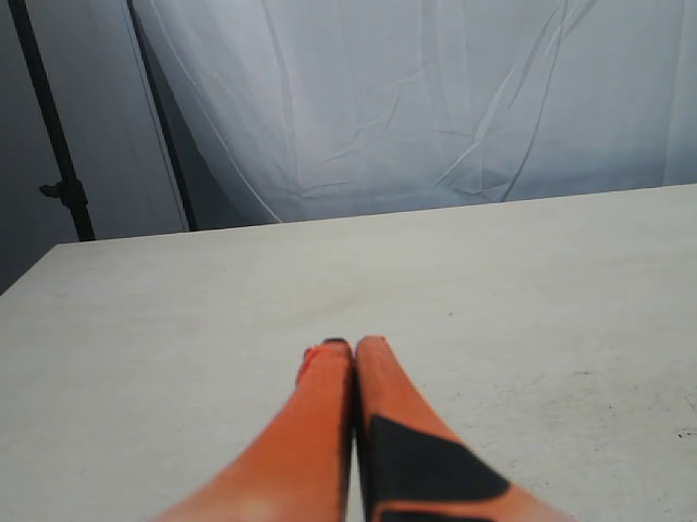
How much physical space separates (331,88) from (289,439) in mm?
708

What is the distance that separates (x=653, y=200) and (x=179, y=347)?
60.7 centimetres

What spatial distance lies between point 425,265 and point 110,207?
65.8 cm

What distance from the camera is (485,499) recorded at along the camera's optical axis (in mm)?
63

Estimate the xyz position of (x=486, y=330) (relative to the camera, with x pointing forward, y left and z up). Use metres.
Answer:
(0.480, -0.125, -0.083)

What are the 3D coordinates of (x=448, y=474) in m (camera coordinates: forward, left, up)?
(0.068, -0.013, -0.030)

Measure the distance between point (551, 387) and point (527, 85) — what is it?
47.1 centimetres

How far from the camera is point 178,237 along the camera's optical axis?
739 millimetres

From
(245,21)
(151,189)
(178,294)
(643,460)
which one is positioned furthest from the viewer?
(151,189)

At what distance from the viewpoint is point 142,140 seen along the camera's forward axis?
0.903 m

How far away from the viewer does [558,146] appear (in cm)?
77.4

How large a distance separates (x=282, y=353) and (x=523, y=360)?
20.4cm

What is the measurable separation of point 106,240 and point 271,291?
313 mm

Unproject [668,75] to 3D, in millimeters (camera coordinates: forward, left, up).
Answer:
(731, -434, 218)

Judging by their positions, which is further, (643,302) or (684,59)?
(684,59)

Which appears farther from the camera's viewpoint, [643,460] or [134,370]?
[134,370]

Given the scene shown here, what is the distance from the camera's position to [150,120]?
2.849 feet

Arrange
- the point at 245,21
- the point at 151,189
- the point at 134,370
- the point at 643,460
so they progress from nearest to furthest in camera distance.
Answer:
1. the point at 643,460
2. the point at 134,370
3. the point at 245,21
4. the point at 151,189

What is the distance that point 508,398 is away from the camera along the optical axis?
0.402 metres

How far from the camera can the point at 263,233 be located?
724 mm

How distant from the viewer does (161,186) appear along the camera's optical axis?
92.9 cm

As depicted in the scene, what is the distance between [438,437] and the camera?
7.9 centimetres

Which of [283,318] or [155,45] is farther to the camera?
[155,45]
